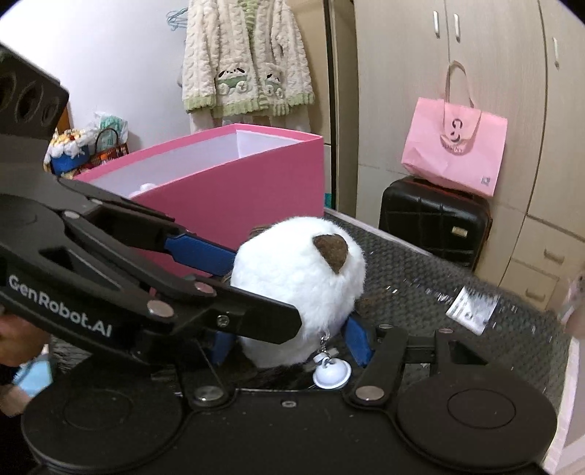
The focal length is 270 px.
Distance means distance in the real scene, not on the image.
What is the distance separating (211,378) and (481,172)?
33.09 inches

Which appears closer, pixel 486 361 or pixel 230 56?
pixel 486 361

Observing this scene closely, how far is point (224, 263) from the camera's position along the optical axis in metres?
0.171

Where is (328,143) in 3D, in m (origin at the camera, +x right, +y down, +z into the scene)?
(0.197, -0.537, 1.241)

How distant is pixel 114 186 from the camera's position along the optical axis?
13.04 inches

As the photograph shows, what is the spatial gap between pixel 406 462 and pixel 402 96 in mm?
1027

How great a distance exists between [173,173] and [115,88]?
1249 mm

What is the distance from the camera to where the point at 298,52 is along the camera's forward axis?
36.45 inches

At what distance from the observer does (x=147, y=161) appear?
35.1 cm

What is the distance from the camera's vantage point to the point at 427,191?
75.0cm

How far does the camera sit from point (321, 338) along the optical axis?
0.124 meters

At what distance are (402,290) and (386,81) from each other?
2.911ft

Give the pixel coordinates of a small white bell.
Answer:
(331, 375)

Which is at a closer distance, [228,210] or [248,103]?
[228,210]

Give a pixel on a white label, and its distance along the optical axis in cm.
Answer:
[472,309], 20.6 cm

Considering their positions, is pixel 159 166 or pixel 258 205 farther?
pixel 159 166

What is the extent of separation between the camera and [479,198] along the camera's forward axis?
696mm

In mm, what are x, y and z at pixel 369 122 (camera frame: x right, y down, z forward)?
(311, -499, 922)

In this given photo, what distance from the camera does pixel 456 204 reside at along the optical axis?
2.235ft
